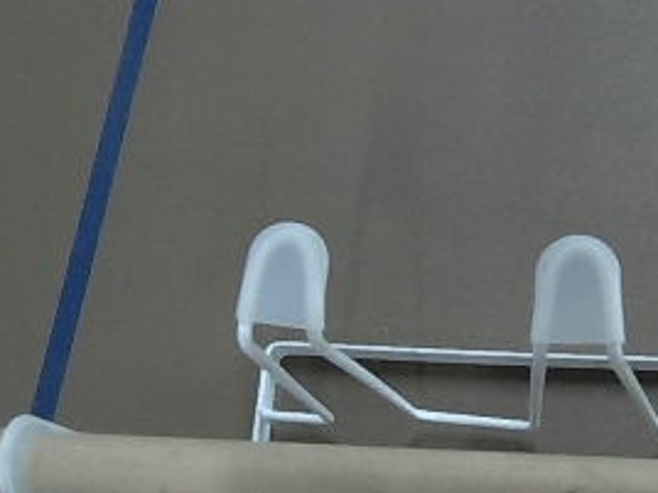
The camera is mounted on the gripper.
Find the distance between point (92, 378) and the camera.
a) 44.4 cm
b) 8.5 cm
c) 25.6 cm
d) 14.8 cm
-> a
What distance separates point (192, 381) from the camera?
a) 19.8 cm
b) 43.4 cm
-> b
Order point (423, 393) and point (15, 30) by distance to the camera: which is closest?
a) point (423, 393)
b) point (15, 30)
-> a
Give me the range from the camera to point (430, 214).
a) 43.2 cm
b) 25.8 cm
c) 15.5 cm
-> a
How much distance separates the camera from point (477, 349)?
a) 18.8 cm
b) 40.9 cm
-> b
